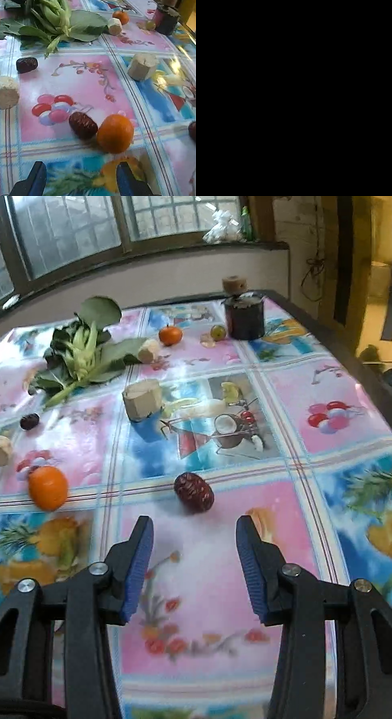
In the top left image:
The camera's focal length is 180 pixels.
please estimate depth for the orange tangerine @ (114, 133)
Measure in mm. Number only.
140

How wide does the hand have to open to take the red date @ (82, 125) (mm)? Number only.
29

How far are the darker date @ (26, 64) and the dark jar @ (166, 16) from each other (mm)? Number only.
288

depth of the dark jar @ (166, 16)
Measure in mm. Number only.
281

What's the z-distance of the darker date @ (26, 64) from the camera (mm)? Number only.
189

